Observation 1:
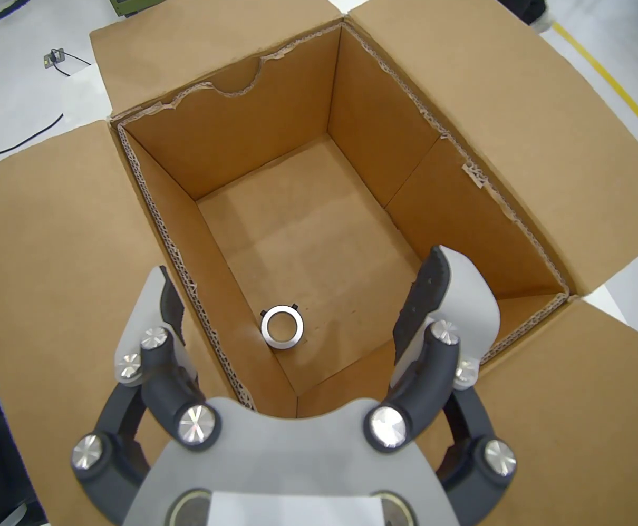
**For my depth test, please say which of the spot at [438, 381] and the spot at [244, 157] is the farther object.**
spot at [244, 157]

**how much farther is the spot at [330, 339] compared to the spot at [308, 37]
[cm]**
9.0

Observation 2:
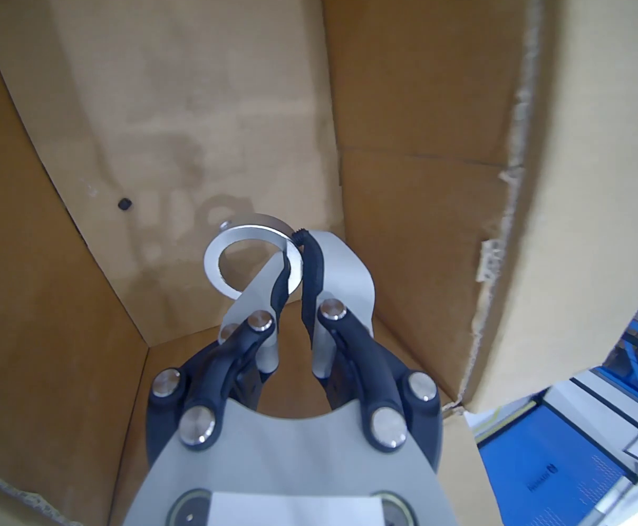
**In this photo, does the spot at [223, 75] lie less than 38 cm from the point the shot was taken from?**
yes

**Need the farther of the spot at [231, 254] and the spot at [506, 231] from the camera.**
spot at [231, 254]

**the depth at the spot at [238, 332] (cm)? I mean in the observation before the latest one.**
20.9

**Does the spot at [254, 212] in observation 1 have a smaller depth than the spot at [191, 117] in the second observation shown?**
no

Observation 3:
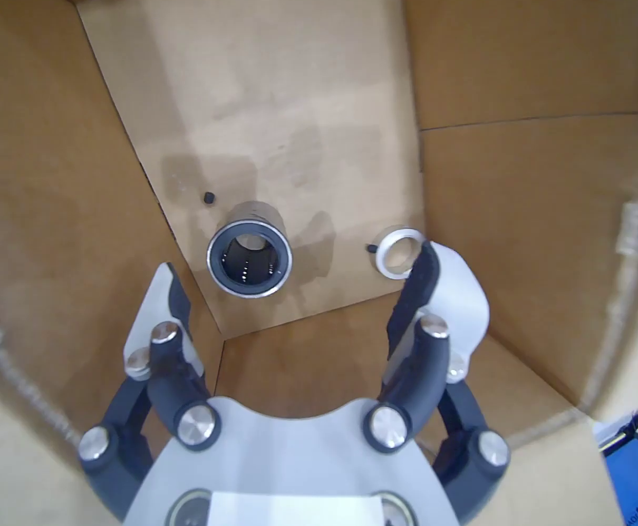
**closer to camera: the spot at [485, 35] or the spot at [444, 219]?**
spot at [485, 35]

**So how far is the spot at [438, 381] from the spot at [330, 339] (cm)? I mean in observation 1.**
24.8

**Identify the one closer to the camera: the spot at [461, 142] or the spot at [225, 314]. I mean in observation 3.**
spot at [461, 142]

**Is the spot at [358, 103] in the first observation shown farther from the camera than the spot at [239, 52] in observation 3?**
yes

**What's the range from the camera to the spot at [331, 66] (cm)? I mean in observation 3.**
17.2

